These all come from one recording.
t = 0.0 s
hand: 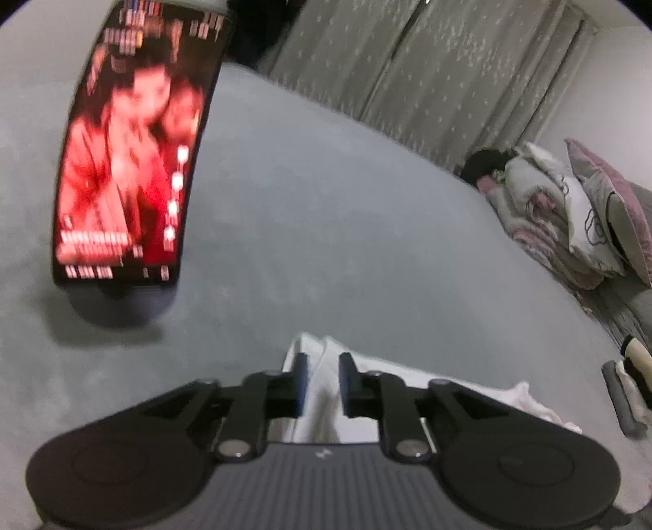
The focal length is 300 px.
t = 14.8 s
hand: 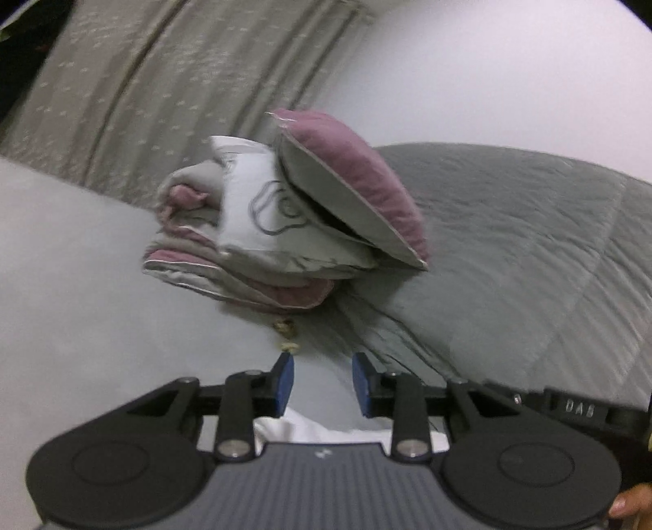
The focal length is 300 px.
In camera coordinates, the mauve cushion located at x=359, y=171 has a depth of 45.6 cm.
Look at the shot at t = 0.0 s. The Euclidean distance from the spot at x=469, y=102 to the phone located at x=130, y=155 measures 238.8 cm.
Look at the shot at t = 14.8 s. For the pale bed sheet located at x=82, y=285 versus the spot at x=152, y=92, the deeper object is the spot at x=152, y=92.
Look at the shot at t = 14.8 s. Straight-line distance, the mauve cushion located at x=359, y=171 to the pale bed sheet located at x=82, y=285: 48.8 cm.
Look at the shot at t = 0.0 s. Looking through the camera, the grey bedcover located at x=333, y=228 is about 34.7 cm away.
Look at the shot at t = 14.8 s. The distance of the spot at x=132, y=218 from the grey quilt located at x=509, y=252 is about 103.7 cm.
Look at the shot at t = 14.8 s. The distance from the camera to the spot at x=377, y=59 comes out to 147.3 cm.
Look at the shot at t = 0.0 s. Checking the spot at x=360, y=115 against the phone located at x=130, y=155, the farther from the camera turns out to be the spot at x=360, y=115.
